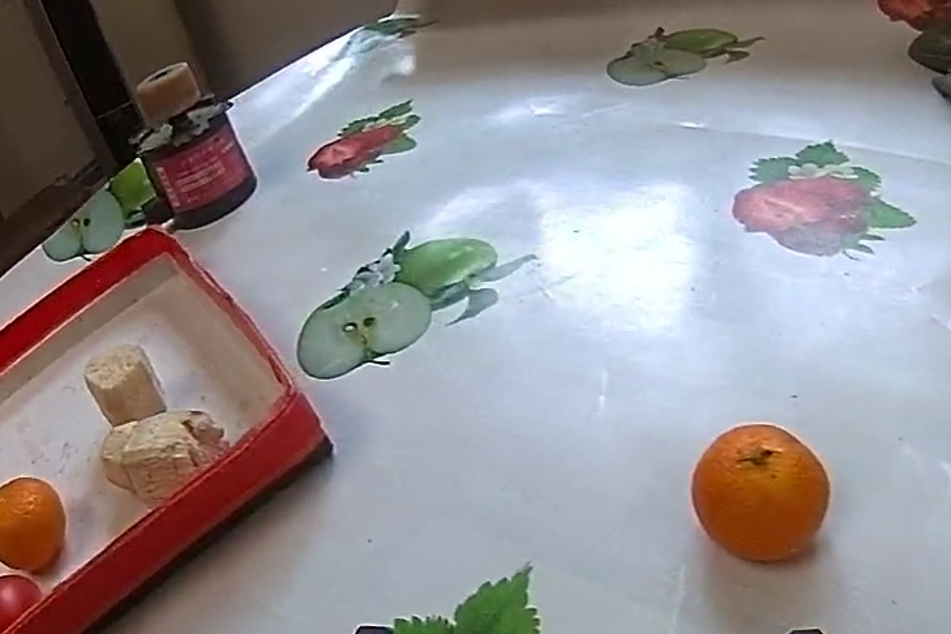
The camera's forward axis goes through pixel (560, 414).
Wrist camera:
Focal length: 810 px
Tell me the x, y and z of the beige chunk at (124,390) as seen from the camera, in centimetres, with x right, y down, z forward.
(-17.6, -1.8, 27.2)
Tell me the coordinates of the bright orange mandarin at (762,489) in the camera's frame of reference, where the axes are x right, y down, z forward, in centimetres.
(4.3, 1.3, 19.2)
